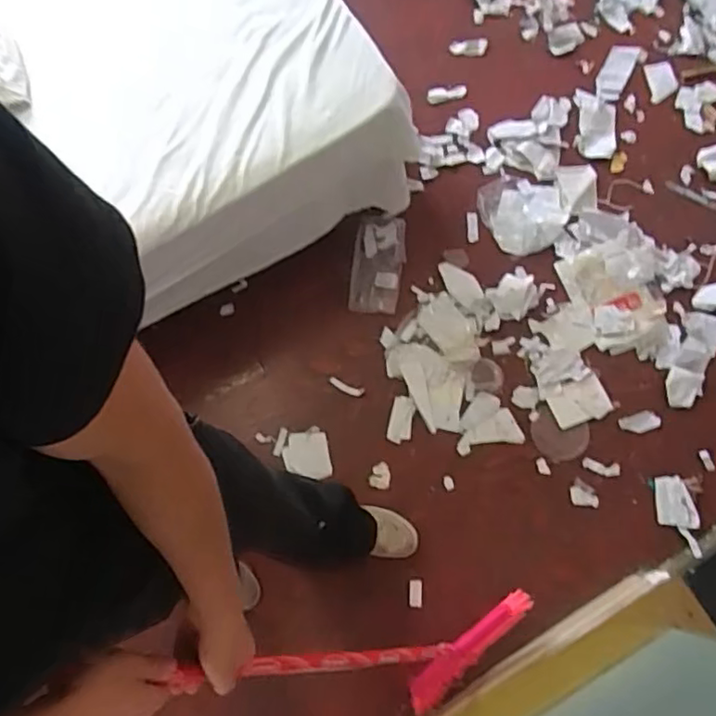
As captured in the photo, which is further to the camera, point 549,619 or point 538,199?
point 538,199

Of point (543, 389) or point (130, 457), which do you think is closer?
point (130, 457)

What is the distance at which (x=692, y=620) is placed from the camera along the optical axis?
4.258 ft

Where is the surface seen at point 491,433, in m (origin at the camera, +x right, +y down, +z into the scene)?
(0.329, 0.187, 1.544)

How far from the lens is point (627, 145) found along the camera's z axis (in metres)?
1.782

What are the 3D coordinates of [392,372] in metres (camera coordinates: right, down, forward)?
(0.089, 0.037, 1.605)

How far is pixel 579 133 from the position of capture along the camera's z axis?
1.775 m

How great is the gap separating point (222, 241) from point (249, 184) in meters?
0.157

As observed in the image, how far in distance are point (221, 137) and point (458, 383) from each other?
0.818 meters

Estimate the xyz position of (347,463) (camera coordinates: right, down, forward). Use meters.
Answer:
(-0.026, 0.260, 1.543)

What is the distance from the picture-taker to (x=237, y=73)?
139.2 cm

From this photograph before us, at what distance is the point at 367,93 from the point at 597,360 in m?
0.860

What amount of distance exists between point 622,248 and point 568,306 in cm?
22.0

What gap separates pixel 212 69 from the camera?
1.420 m

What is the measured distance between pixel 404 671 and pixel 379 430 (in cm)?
55.1

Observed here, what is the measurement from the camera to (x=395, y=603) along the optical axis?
4.770ft

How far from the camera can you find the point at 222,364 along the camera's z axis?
64.00 inches

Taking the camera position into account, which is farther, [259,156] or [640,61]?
[640,61]

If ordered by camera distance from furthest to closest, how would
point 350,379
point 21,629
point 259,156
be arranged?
1. point 350,379
2. point 259,156
3. point 21,629

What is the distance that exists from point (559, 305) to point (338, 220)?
2.043ft

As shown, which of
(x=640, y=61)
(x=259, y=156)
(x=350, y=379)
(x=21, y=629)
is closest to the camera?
(x=21, y=629)

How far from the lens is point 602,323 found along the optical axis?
1614mm

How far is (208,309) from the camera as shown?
169.1 centimetres
